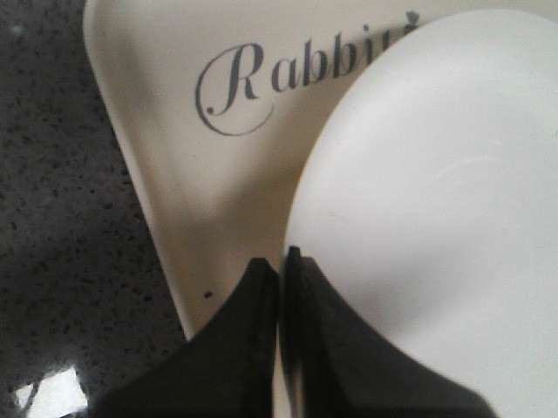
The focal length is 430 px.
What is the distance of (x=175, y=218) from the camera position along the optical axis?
14.5 centimetres

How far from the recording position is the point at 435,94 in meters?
0.175

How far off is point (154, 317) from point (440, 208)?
0.118 m

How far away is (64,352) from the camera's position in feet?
0.446

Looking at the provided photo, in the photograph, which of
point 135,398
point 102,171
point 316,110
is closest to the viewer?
point 135,398

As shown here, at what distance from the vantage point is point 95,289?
0.139m

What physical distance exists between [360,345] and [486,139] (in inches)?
5.50

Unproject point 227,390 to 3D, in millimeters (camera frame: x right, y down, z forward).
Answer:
(-7, 28, 59)

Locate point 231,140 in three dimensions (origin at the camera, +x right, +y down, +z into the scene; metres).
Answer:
(-0.018, -0.018, 0.156)

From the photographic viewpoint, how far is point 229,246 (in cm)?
15.2

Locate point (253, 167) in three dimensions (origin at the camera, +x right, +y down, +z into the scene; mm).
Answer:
(-10, -8, 157)

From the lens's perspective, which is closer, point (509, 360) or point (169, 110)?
point (169, 110)

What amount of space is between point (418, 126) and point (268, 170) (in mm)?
65

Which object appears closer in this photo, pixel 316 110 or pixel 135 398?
pixel 135 398

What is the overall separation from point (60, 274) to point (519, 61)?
0.195m

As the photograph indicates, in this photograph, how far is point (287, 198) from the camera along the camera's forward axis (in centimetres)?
16.0

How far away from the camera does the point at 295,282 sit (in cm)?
10.9

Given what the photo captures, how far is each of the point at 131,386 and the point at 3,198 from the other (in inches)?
4.01

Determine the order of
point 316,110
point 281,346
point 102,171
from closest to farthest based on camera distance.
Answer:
point 281,346
point 102,171
point 316,110

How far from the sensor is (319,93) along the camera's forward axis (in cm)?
16.7

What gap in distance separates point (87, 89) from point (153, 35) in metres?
0.030

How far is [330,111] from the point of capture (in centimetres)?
16.7

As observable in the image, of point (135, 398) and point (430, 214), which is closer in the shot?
point (135, 398)
